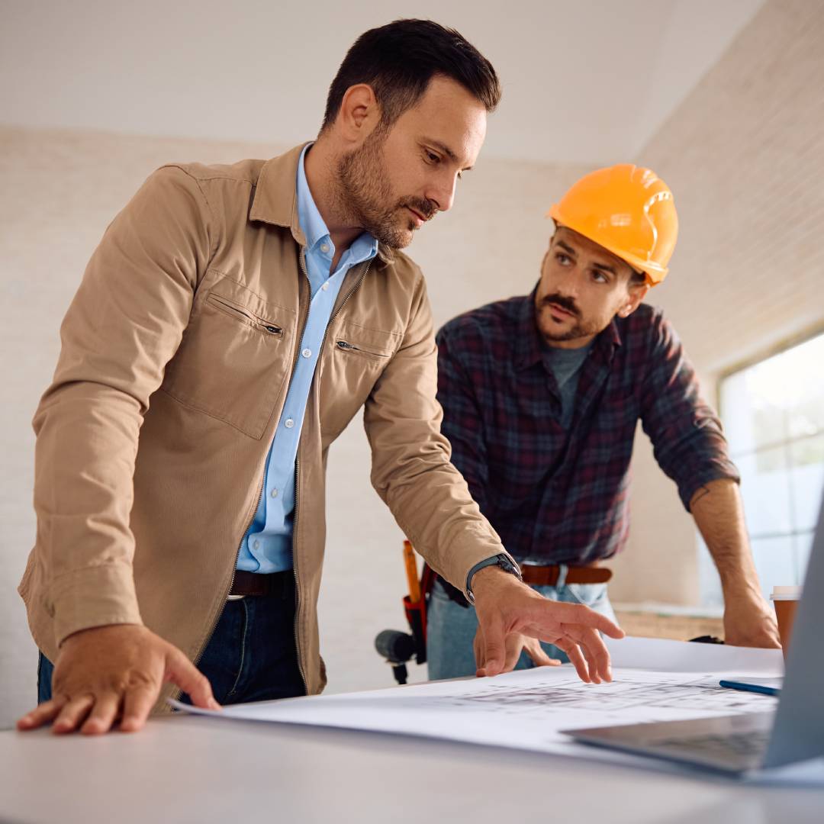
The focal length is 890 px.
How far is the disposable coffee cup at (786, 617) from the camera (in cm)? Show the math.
Edges: (795, 587), (783, 656)
Physical size across the line of sight ≈ 9.1 cm
Size in pixels = √((795 − 783)² + (656 − 587)²) = 70 px
Depth = focal length × physical size / size in pixels = 890 × 9.1 / 70 = 115.7 cm
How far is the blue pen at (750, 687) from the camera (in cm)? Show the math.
Edges: (720, 686), (781, 685)
Physical size across the line of sight ≈ 6.4 cm
Size in pixels = √((781 − 720)² + (686 − 685)²) = 61 px
Depth = focal length × physical size / size in pixels = 890 × 6.4 / 61 = 93.4 cm
